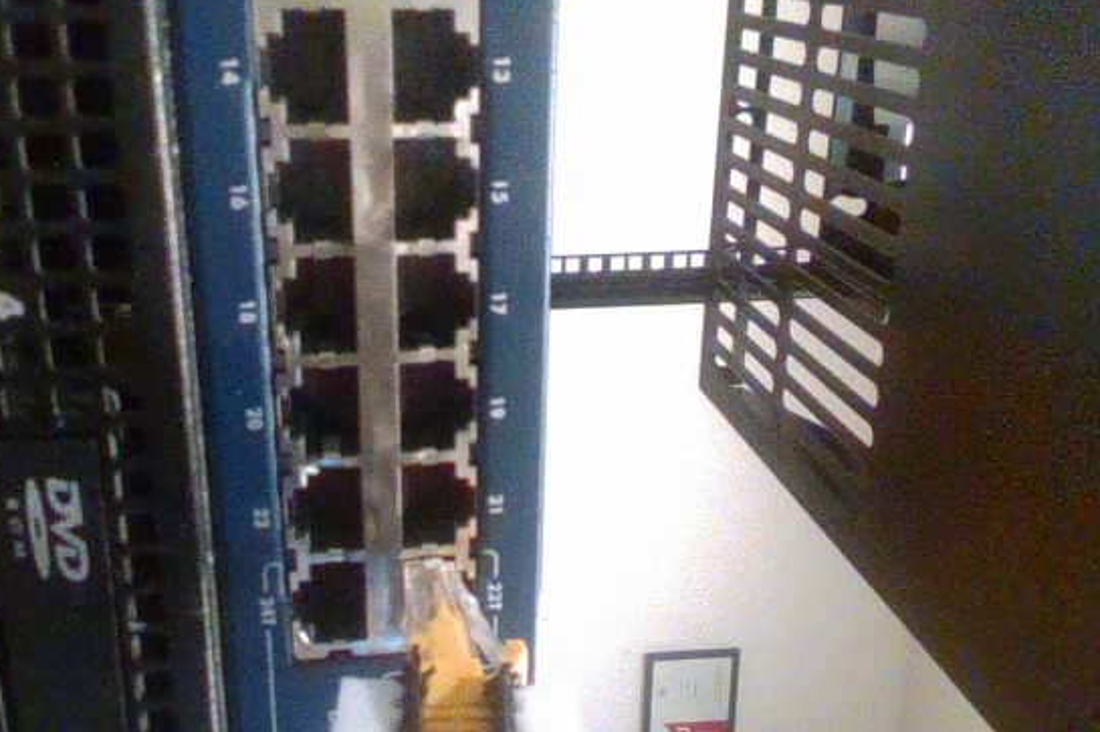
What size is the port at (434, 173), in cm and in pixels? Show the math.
Real span ≈ 1.2 cm
Endpoints: (434, 138), (434, 238)
Span in the image = 238 - 138 = 100 px
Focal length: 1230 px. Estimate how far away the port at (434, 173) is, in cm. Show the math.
Distance from the camera = focal length · real span / span in the image = 1230 · 1.2 / 100 = 14.8 cm
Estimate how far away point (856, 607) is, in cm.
399.4
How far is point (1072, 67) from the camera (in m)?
0.302
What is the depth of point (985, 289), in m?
0.349
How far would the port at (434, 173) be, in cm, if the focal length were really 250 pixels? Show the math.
Distance from the camera = focal length · real span / span in the image = 250 · 1.2 / 100 = 3.0 cm
